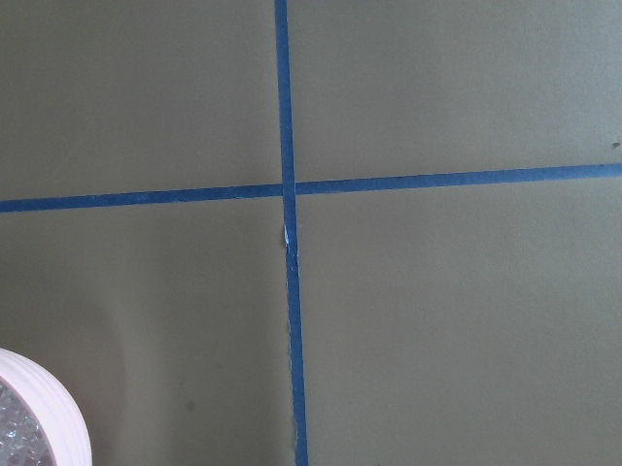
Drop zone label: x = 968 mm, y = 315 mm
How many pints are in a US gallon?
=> Eight pints
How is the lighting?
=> The lighting is soft and fairly dim, with a slightly brighter area toward the right.
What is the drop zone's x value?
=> The drop zone's x value is 968 mm.
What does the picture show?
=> A grey-brown surface divided by crossing blue lines, with part of a round, pale-rimmed object at the lower left.
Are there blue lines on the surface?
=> Yes, blue lines cross on the surface.
I need the depth offset of the surface at (255, 308) relative to the bowl at (55, 400), please.
=> Around 2.7 in deeper.
What's the distance between the bowl at (55, 400) and the surface at (320, 107)?
=> Roughly 11.2 in in a straight line.
